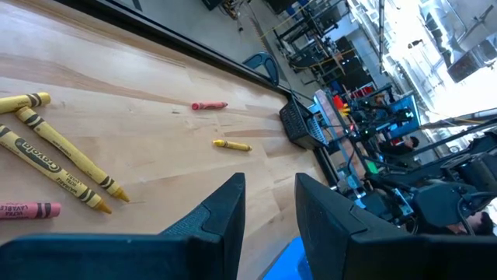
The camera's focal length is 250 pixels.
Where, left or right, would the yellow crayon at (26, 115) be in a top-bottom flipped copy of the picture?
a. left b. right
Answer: a
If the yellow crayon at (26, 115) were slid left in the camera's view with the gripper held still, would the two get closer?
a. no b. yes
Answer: a
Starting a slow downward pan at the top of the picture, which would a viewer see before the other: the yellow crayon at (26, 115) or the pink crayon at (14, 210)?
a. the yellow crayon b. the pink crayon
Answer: a
